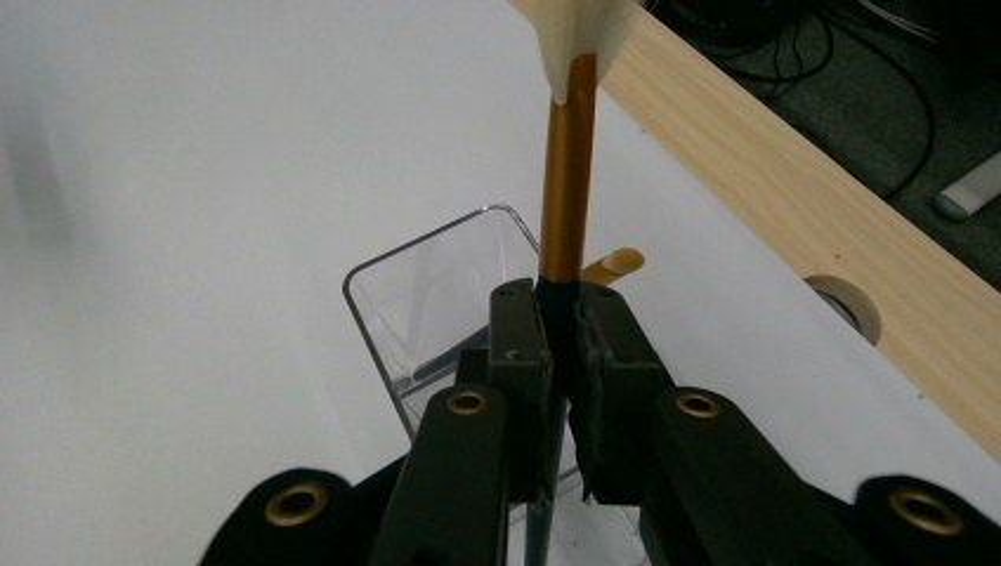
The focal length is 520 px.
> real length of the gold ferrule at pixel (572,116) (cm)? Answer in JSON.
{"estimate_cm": 3.8}
